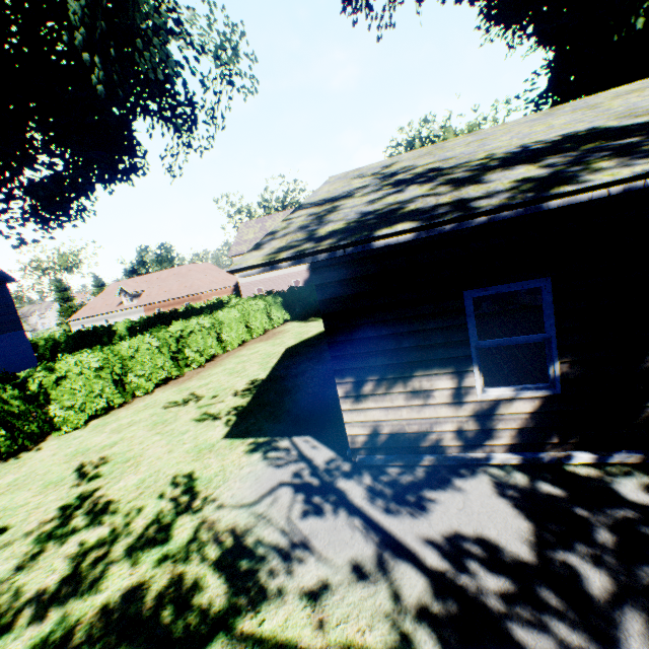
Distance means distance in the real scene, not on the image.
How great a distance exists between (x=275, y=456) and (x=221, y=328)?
11828 mm

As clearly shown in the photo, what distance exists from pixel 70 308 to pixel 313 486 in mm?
62470

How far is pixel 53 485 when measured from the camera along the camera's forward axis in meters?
7.15

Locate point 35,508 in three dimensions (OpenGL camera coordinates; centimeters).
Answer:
(-566, -361, -637)

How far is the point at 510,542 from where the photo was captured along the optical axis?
3629mm

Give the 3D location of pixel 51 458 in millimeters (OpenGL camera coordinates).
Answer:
(-7231, -3555, -8586)

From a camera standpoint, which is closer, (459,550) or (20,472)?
(459,550)

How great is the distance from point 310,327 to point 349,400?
14593mm

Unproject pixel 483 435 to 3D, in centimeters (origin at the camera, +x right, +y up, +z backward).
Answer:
(236, -165, -483)

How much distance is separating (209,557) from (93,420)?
9.19 meters

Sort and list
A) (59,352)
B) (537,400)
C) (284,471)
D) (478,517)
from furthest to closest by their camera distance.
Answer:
(59,352) → (284,471) → (537,400) → (478,517)

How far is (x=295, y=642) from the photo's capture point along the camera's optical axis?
310cm

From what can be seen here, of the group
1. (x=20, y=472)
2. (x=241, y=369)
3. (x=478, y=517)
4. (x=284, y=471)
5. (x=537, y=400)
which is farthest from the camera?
(x=241, y=369)

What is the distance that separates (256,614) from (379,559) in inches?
57.0

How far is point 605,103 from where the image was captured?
6.09 metres

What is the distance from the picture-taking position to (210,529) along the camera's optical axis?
480 cm

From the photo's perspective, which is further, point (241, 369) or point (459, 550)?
point (241, 369)

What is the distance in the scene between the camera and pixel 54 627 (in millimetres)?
3791

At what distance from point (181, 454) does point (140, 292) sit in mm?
47096

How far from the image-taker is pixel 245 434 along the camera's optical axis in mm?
7578

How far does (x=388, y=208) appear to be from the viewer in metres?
4.15

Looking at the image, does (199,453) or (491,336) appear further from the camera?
(491,336)

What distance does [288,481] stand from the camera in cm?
554
